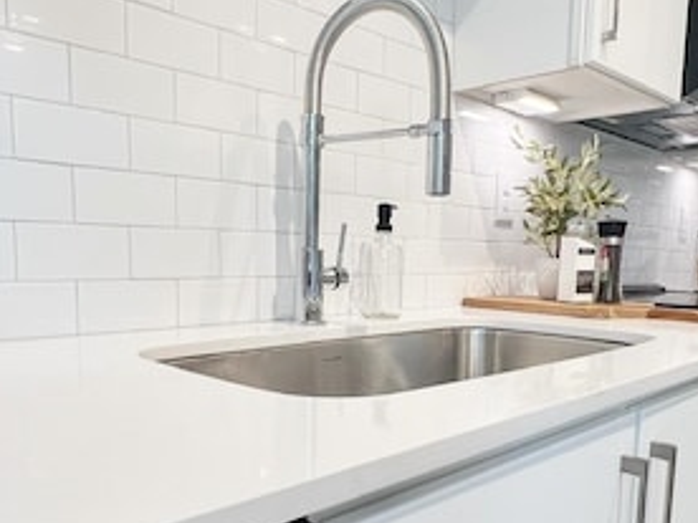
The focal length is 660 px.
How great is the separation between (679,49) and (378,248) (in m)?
0.91

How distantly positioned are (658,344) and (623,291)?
104cm

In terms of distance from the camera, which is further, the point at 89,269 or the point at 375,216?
the point at 375,216

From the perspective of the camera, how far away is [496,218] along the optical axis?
166 centimetres

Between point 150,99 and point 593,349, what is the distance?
0.84 m

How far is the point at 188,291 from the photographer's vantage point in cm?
108

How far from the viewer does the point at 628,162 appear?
2.15m

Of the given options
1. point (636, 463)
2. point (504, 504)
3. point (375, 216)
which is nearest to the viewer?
point (504, 504)

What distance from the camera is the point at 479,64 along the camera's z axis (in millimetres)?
1516

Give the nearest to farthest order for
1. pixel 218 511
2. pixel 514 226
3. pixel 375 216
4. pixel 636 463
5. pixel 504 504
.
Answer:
pixel 218 511 < pixel 504 504 < pixel 636 463 < pixel 375 216 < pixel 514 226

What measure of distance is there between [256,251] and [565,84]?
815 millimetres

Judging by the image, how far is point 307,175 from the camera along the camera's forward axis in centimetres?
117

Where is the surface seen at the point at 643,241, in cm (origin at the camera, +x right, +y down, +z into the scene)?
(101, -5, 225)

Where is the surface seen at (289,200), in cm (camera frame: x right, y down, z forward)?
(-11, -10, 122)

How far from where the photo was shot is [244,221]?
1.15m

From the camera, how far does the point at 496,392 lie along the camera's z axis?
629 mm

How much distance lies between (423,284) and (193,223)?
0.59 metres

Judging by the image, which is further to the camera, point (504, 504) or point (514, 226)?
point (514, 226)

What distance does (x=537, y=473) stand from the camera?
1.93 ft

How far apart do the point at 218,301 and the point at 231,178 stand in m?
0.21

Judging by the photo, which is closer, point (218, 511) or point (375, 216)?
point (218, 511)

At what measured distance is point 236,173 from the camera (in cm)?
114

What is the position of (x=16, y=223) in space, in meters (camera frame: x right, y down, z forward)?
(-0.44, -0.04, 0.90)
